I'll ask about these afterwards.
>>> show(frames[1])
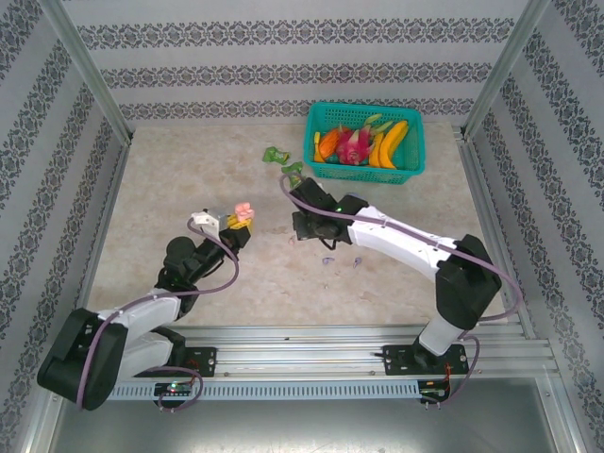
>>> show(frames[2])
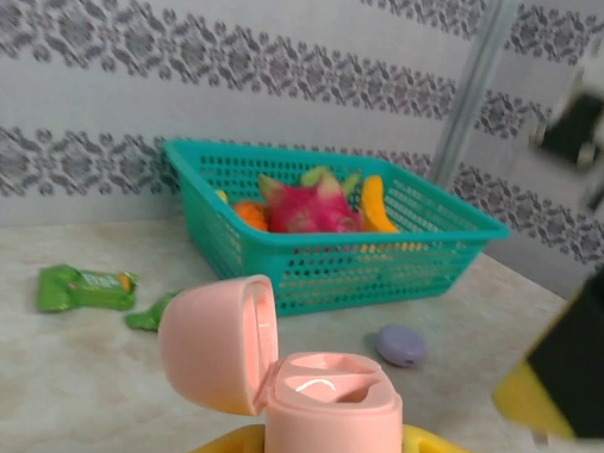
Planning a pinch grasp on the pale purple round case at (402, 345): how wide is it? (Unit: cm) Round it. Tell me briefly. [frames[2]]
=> I'd say 5 cm.
